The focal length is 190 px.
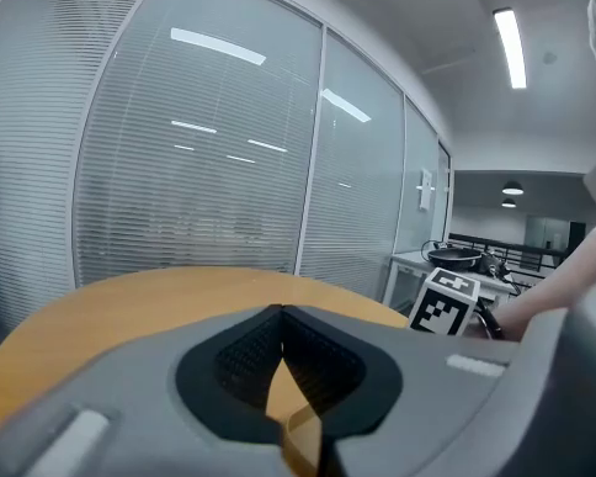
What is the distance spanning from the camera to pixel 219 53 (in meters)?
0.581

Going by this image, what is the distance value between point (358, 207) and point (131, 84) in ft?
4.827

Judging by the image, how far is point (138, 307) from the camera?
0.371m

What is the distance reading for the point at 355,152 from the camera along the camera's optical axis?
118.0 cm

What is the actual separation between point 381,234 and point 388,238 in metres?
0.145

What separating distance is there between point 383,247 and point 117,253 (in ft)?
5.940

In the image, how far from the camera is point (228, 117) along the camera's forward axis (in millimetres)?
698

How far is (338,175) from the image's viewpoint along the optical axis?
3.697 feet

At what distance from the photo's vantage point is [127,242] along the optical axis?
1.916 ft

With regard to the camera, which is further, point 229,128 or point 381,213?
point 381,213

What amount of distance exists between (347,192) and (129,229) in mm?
1222

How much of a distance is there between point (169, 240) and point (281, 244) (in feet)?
1.808

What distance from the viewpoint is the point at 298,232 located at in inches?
40.98

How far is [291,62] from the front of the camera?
2.571ft

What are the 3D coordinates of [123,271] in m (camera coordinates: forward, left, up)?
(0.594, 0.723, -0.163)

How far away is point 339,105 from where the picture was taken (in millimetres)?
1028

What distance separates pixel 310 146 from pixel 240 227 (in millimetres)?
597

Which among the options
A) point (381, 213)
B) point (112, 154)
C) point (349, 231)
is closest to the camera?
point (112, 154)

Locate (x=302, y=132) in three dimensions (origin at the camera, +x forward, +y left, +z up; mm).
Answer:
(923, -32, 581)

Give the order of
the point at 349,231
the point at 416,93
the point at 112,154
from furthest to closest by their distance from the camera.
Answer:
1. the point at 416,93
2. the point at 349,231
3. the point at 112,154

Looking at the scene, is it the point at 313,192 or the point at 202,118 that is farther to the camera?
the point at 313,192

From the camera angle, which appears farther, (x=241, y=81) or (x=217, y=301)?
(x=241, y=81)

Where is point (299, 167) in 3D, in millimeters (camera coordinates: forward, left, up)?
(961, -14, 387)
